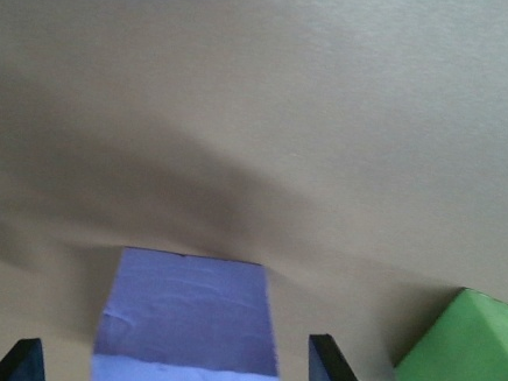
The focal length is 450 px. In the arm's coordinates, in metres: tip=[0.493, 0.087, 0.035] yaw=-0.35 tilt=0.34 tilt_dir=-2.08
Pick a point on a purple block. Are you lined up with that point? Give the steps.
Purple block: at (182, 345)
Where the gripper would land: (178, 341)
Gap right in the picture ≈ 0.004 m
Gap up in the picture ≈ 0.013 m
Picture right, in the arm's axes = (cos(yaw), sin(yaw)) = (cos(-0.35), sin(-0.35)) = (0.939, -0.343)
Picture up, in the arm's axes = (-sin(yaw), cos(yaw)) = (0.343, 0.939)
Move = gap right × picture right + gap up × picture up = 0.004 × (0.939, -0.343) + 0.013 × (0.343, 0.939) = (0.008, 0.011) m
Goal = tip + move = (0.493, 0.087) + (0.008, 0.011) = (0.501, 0.098) m
Distance to move = √(0.008² + 0.011²) = 0.014 m
Lined up (within 0.02 m)? 0.014 < 0.02, so yes
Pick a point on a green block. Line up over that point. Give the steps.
Green block: at (492, 362)
Where the gripper would land: (178, 341)
Gap right in the picture ≈ 0.118 m
Gap up in the picture ≈ -0.011 m
Picture right, in the arm's axes = (cos(yaw), sin(yaw)) = (cos(-0.35), sin(-0.35)) = (0.939, -0.343)
Picture up, in the arm's axes = (-sin(yaw), cos(yaw)) = (0.343, 0.939)
Move = gap right × picture right + gap up × picture up = 0.118 × (0.939, -0.343) + (-0.011) × (0.343, 0.939) = (0.107, -0.051) m
Goal = tip + move = (0.493, 0.087) + (0.107, -0.051) = (0.600, 0.036) m
Distance to move = √(0.107² + (-0.051)²) = 0.119 m
Lined up to begin with (within 0.02 m)? 0.119 ≥ 0.02, so no
